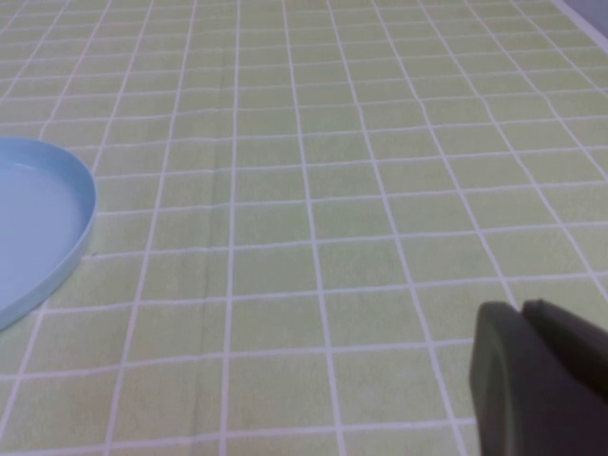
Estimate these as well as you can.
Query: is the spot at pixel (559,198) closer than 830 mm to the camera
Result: Yep.
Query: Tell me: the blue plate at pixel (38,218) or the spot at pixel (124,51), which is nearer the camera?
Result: The blue plate at pixel (38,218).
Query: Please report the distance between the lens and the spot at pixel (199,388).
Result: 277 mm.
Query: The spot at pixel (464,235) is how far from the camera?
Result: 356 mm.
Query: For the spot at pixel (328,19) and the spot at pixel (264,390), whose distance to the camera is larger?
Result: The spot at pixel (328,19).
